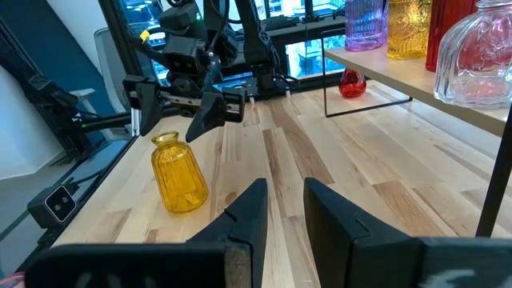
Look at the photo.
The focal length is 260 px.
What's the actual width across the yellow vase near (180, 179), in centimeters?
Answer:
The estimated width of the yellow vase near (180, 179) is 5.8 centimeters.
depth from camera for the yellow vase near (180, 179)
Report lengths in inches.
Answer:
The yellow vase near (180, 179) appears at a camera distance of 13.9 inches.
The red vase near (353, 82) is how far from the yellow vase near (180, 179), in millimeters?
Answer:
In the real scene, the yellow vase near (180, 179) and the red vase near (353, 82) are separated by 504 millimeters, point to point.
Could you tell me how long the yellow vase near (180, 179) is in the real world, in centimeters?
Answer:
The estimate for the length of the yellow vase near (180, 179) is 11.3 centimeters.
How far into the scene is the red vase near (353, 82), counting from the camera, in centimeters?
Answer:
The red vase near (353, 82) is at a depth of 66.0 centimeters.
